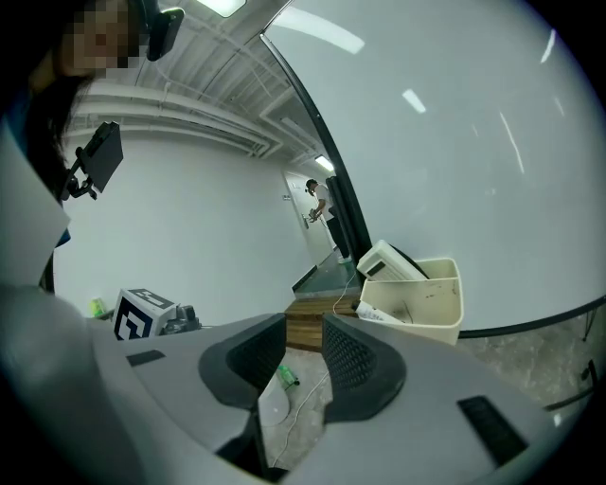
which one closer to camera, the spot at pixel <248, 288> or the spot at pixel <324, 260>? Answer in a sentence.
I'd say the spot at pixel <248, 288>.
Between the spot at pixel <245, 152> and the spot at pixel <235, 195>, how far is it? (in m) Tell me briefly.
About 0.86 m apart.
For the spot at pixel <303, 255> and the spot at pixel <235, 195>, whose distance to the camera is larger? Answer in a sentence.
My answer is the spot at pixel <303, 255>.
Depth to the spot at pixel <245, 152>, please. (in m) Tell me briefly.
Depth: 1.88 m.
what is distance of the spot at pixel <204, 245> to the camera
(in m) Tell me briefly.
Close to 1.14 m.
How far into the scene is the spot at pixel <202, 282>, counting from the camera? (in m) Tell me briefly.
Roughly 1.04 m from the viewpoint.
